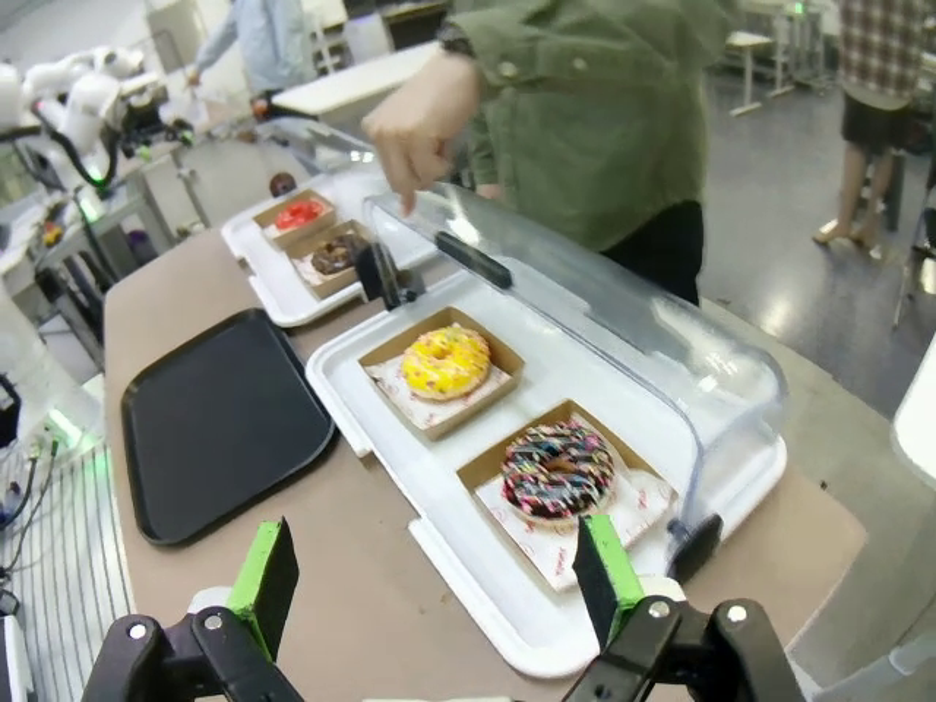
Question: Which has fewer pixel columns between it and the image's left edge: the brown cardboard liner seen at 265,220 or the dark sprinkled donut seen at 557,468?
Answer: the brown cardboard liner

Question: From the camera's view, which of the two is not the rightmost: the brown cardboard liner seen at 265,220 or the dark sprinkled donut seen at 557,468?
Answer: the brown cardboard liner

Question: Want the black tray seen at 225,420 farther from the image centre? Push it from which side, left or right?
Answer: right

